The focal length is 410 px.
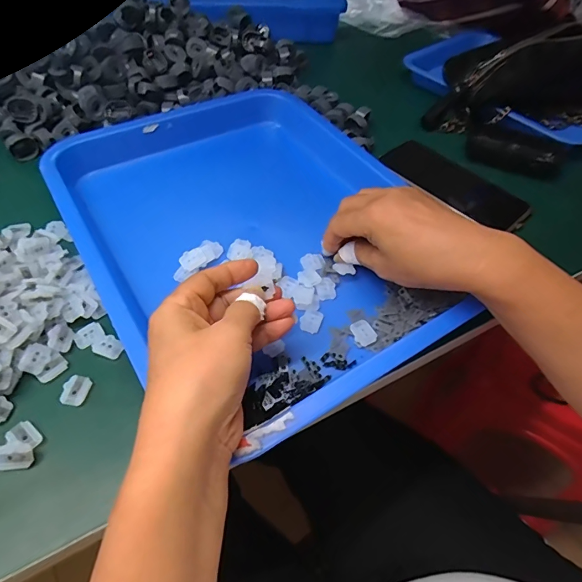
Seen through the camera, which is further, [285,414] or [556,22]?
[556,22]

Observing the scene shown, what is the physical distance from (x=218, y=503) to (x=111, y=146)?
0.384 m

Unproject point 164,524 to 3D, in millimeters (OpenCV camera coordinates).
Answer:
(-57, 106, 186)

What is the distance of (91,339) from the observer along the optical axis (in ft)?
1.050

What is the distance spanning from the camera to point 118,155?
45.0 cm

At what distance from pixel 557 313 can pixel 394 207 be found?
0.436 ft

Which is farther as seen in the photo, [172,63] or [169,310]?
[172,63]

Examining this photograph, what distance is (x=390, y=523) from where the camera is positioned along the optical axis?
51.2cm

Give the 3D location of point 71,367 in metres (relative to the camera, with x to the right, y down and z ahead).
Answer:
(-0.164, 0.057, 0.307)

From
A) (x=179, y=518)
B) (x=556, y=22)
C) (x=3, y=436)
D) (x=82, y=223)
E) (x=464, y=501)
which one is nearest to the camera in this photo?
(x=179, y=518)

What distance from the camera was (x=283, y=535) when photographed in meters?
0.512

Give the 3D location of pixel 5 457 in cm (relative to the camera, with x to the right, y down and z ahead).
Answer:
(-18.1, 10.6, 26.0)

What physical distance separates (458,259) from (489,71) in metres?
0.359

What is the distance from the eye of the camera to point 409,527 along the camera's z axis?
1.654 ft

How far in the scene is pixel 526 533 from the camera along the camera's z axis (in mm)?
470

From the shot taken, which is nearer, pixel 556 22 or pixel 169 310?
pixel 169 310

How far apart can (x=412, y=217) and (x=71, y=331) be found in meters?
0.276

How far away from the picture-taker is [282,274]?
14.30 inches

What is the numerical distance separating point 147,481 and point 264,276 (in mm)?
193

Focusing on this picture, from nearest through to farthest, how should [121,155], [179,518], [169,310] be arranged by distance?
[179,518] → [169,310] → [121,155]

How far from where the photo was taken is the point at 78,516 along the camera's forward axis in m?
0.251

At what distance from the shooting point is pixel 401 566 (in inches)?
18.97

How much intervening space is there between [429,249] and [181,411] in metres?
0.197
